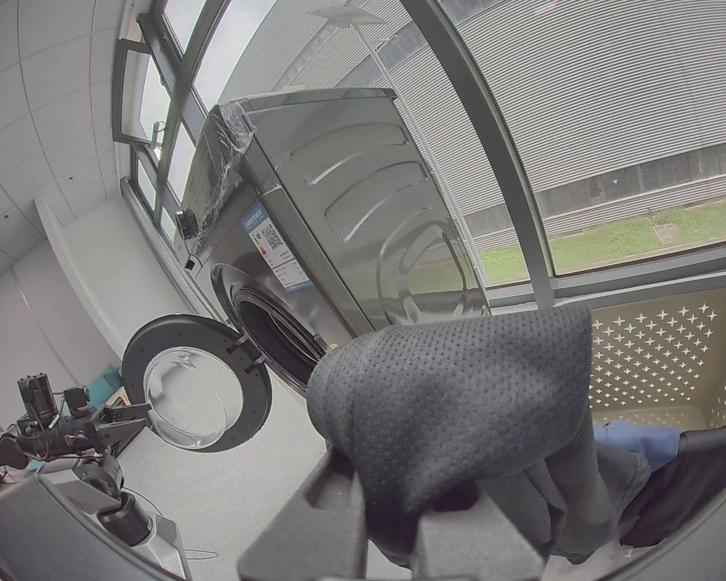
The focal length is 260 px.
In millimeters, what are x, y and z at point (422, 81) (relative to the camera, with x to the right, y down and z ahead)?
(188, -694, 679)

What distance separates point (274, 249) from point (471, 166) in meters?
0.77

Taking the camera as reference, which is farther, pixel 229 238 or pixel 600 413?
pixel 600 413

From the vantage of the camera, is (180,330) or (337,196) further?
(180,330)

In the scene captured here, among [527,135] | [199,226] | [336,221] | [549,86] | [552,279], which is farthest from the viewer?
[552,279]

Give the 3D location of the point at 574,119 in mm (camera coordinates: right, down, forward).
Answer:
(634, -516, 520)

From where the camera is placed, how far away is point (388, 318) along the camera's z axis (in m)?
0.36

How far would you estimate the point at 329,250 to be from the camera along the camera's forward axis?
1.006ft

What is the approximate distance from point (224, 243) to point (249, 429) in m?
0.63

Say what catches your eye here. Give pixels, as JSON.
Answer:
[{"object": "dark clothes", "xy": [463, 412]}]

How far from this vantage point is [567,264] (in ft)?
2.62

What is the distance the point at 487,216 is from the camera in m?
0.85

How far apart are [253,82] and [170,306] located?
3542 millimetres

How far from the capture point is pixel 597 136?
507 millimetres

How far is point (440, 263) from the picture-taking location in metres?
0.48

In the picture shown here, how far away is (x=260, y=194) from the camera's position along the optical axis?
258 mm

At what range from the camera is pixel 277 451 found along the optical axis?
0.96m

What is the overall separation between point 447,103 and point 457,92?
129mm
